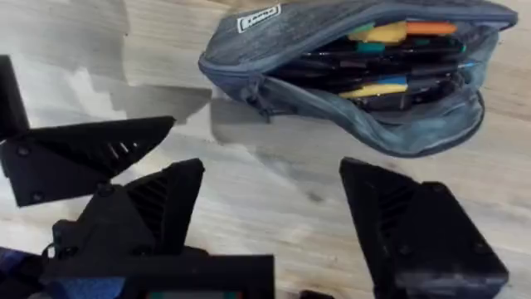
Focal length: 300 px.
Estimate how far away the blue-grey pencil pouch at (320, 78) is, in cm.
24.4
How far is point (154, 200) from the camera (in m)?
0.14
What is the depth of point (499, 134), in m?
0.30
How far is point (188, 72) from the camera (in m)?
0.30
